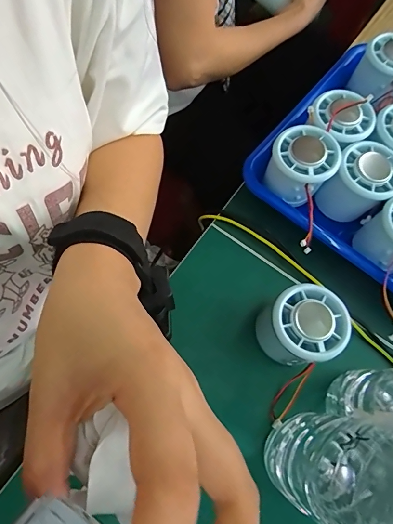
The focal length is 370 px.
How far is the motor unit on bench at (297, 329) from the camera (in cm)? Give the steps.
Opposite edges: (255, 324), (351, 324)
Real size ≈ 7.6 cm
Size in pixels = 351 − 255 = 96 px
Depth = focal length × real size / size in pixels = 370 × 7.6 / 96 = 29.3 cm
